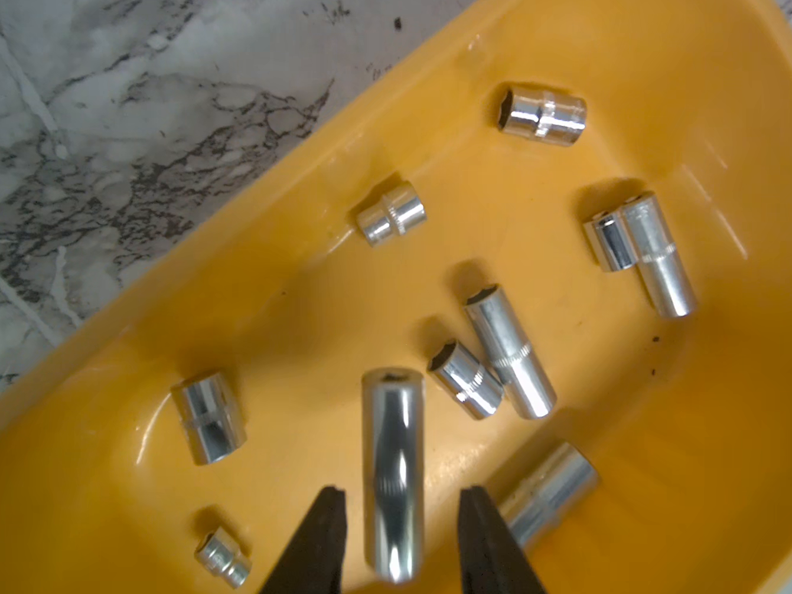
Operator: Sweeping a ruler's edge top-to-bottom across the picture, which object does it meet first, the thin socket at 511,353 or the slim socket at 562,479?
(A) the slim socket
(B) the thin socket
Robot: B
Operator: Rotating the image by a half turn, which half holds the slim socket at 562,479, left or right?
(A) right
(B) left
Robot: B
